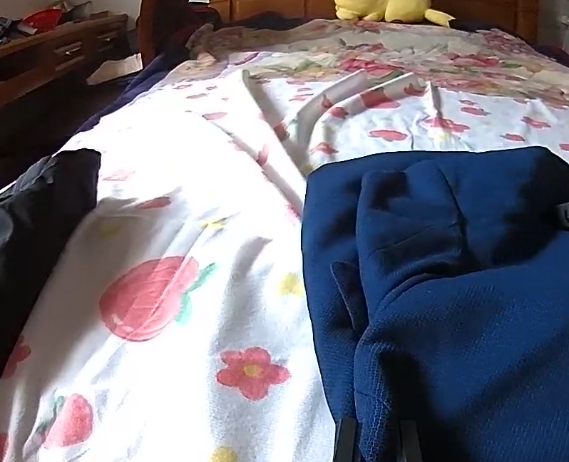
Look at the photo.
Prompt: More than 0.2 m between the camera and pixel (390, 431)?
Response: No

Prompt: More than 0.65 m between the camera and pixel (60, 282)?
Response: No

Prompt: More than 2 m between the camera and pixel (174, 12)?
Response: No

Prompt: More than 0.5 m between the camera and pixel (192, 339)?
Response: No

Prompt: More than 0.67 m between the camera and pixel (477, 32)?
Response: Yes

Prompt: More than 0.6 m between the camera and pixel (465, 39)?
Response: Yes

